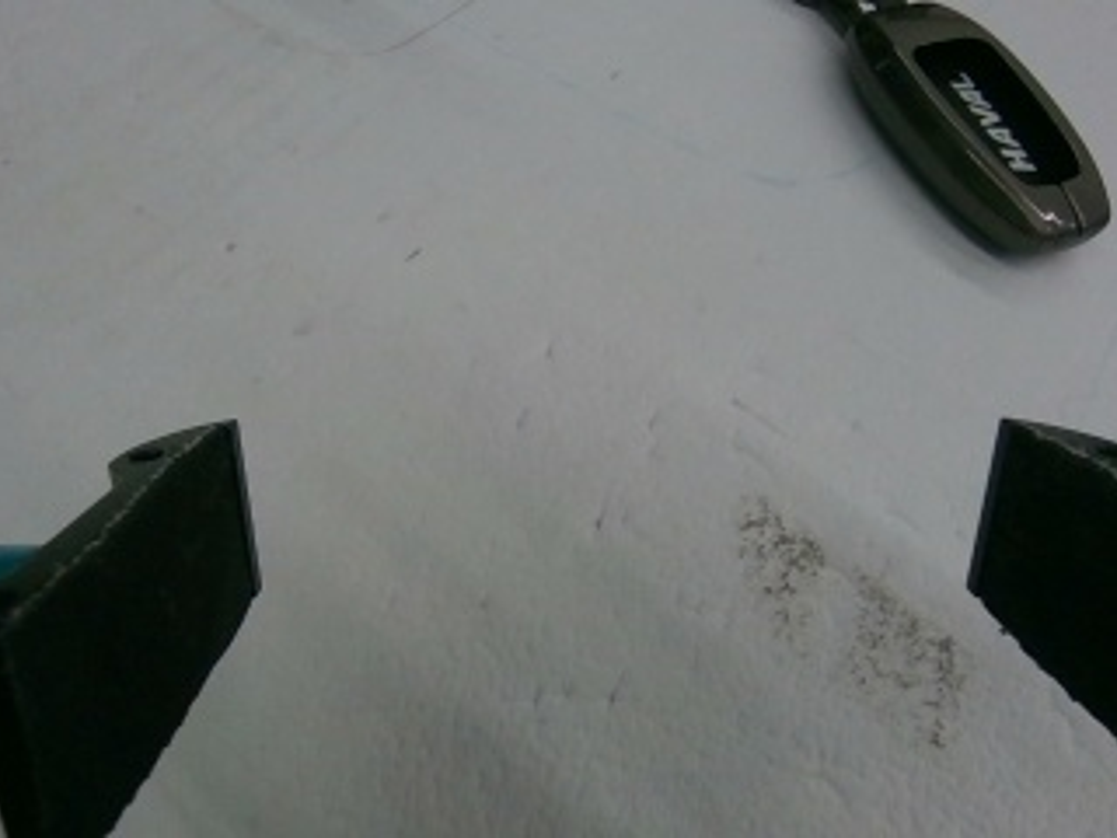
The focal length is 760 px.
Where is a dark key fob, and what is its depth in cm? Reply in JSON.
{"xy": [968, 116], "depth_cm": 19.1}
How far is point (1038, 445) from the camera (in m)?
0.08
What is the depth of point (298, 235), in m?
0.18
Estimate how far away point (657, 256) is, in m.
0.19
